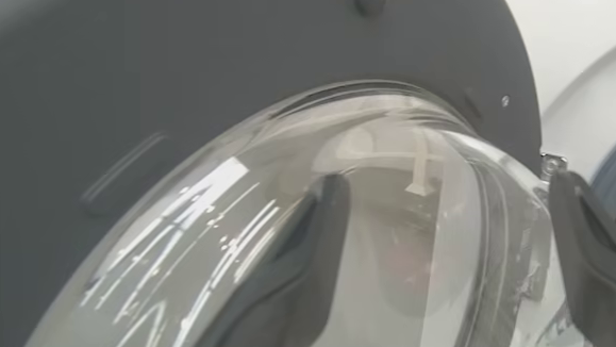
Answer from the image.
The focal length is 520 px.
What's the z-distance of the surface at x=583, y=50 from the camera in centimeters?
34.5 cm.
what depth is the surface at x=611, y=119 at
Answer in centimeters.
36.2 cm.
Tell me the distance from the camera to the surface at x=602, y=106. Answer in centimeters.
36.2 cm.
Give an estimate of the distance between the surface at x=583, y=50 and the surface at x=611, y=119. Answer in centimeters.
6.2 cm.
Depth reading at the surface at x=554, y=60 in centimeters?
36.1 cm.
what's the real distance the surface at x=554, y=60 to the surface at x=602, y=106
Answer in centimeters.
5.5 cm.
